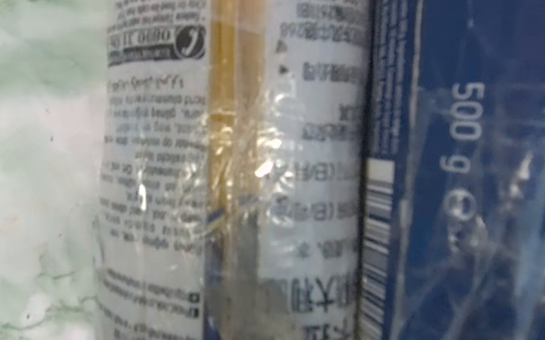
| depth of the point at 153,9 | 3.9 in |
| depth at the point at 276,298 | 4.0 in |
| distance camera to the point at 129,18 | 4.0 in |
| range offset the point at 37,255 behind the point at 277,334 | 1.4 in |
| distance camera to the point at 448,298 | 3.9 in |
